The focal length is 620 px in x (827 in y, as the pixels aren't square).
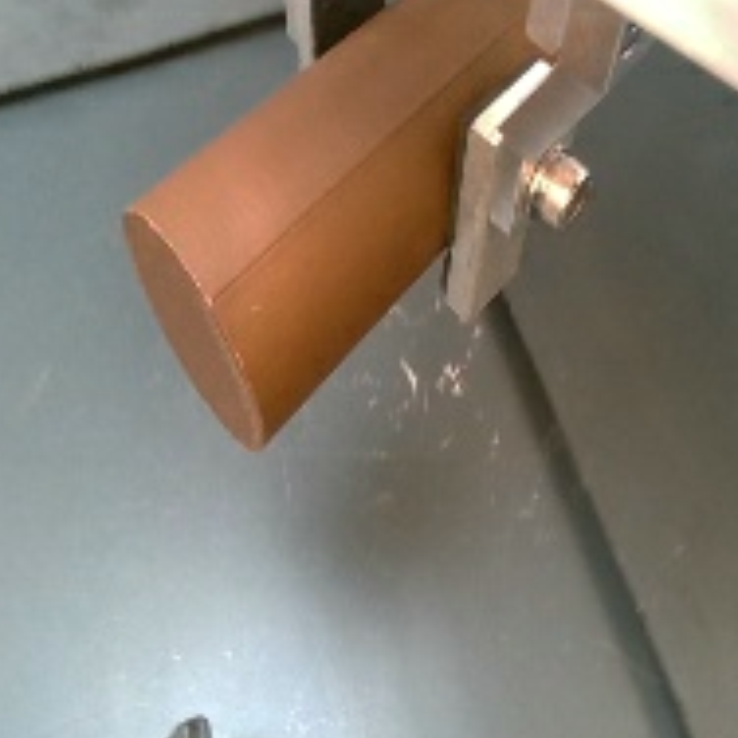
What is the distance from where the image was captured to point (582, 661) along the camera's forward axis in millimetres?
185

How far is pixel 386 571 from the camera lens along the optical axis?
19.8 centimetres

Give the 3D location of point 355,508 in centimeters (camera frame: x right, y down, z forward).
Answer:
(-0.5, 3.5, 20.7)

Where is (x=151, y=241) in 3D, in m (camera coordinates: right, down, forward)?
(-0.040, -0.017, 0.110)

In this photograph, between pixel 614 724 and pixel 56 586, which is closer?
pixel 614 724

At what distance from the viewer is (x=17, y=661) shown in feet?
0.62

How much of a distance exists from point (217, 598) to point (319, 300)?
0.365ft

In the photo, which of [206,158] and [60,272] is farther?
[60,272]

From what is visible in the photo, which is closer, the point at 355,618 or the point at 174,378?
the point at 355,618

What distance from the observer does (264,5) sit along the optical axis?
309 millimetres

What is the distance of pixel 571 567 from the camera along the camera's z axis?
0.645 feet

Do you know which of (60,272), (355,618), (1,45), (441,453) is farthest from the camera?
(1,45)

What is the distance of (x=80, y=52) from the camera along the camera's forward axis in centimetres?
29.7

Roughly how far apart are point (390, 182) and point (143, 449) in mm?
139

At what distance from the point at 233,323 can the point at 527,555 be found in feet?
0.42

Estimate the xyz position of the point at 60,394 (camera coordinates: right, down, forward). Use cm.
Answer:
(-11.6, 0.7, 22.9)

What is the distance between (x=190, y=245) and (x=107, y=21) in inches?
9.58

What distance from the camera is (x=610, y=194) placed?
0.20 metres

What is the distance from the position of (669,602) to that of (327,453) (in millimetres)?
110

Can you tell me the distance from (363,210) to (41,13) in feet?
0.85

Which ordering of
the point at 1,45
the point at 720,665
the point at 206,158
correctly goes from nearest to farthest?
the point at 206,158 < the point at 720,665 < the point at 1,45

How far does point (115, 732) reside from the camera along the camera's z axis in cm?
18.1

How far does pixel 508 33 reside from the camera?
0.14 metres
